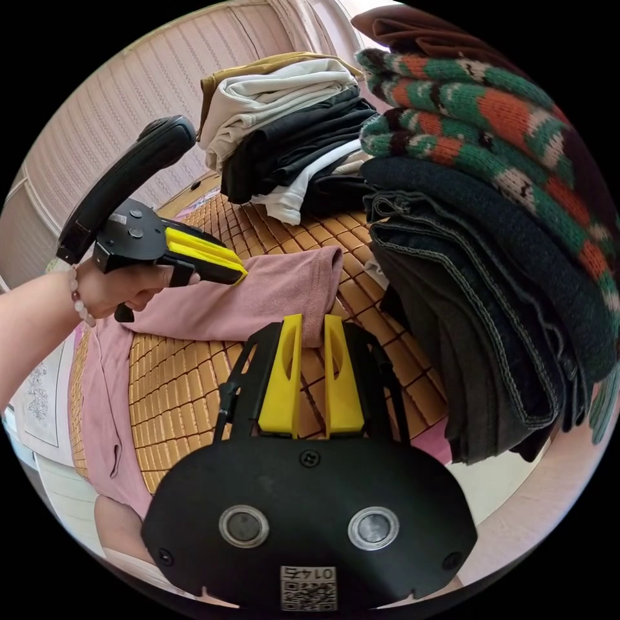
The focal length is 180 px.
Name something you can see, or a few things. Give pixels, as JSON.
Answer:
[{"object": "pink long sleeve", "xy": [103, 387]}, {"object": "bamboo mat", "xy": [174, 387]}, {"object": "cuff", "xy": [316, 278]}]

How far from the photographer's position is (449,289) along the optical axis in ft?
0.28

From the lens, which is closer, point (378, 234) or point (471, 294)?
point (471, 294)

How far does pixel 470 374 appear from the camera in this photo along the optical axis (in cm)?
7.5

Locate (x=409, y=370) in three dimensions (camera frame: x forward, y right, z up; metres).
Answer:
(0.145, 0.087, -0.048)

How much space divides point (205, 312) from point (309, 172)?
25.5 centimetres

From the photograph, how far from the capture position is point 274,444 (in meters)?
0.05

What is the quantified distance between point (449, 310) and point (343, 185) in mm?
244

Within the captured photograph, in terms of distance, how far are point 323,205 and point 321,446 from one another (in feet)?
1.00

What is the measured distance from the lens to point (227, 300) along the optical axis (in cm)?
21.5

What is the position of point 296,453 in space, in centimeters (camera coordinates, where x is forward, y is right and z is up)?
(4.5, -0.5, -4.1)

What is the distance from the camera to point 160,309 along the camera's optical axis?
25.7cm

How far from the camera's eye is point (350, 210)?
271mm

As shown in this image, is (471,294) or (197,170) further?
(197,170)

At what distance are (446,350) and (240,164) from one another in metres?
0.37

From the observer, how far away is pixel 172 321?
236 mm

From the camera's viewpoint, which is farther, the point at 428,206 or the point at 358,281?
the point at 358,281

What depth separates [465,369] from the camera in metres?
0.08
